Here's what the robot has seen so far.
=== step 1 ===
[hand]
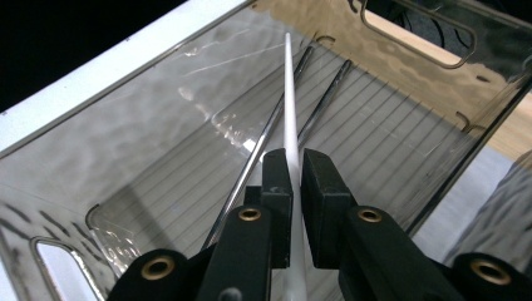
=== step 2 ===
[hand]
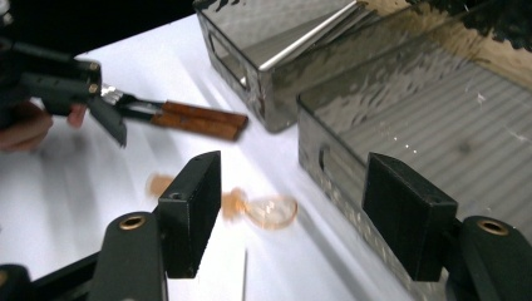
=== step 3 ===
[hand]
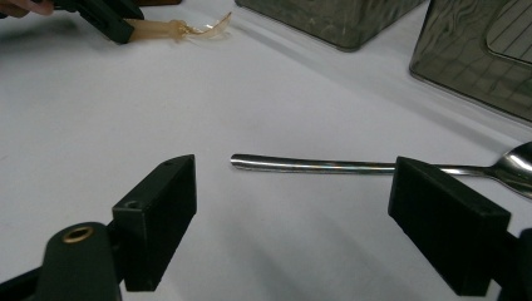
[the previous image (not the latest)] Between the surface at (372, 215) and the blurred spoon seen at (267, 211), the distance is 13.1cm.
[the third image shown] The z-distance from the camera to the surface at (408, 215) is 8.7cm.
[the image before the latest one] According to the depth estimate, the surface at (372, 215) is 9.8cm from the camera.
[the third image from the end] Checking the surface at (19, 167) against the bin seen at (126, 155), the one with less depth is the surface at (19, 167).
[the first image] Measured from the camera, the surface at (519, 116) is 20.6cm away.
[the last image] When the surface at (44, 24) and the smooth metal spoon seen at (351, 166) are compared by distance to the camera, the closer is the smooth metal spoon seen at (351, 166).
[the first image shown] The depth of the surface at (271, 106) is 22.4cm.
